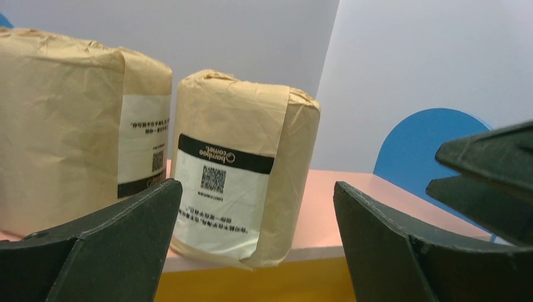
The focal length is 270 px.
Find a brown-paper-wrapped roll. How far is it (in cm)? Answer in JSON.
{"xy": [247, 123], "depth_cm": 14.8}
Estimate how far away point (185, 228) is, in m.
0.169
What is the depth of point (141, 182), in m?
0.187
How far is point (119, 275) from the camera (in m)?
0.089
